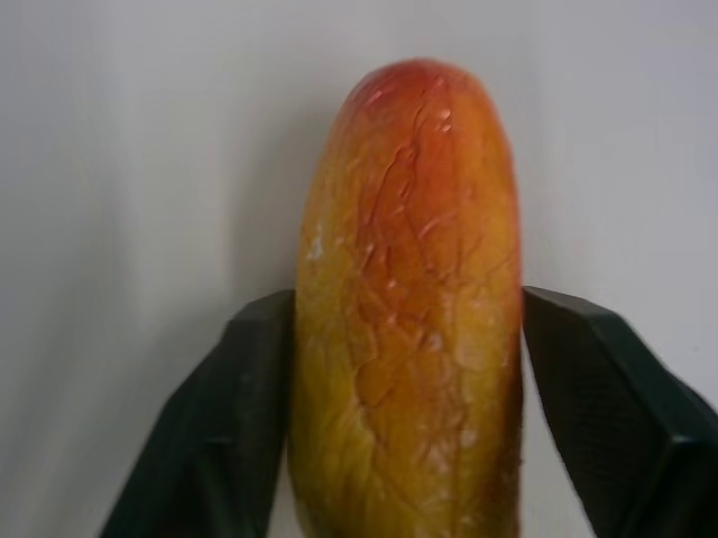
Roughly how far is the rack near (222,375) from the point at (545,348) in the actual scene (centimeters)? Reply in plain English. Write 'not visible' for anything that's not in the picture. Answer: not visible
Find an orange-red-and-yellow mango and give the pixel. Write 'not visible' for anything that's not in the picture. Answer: (411,302)
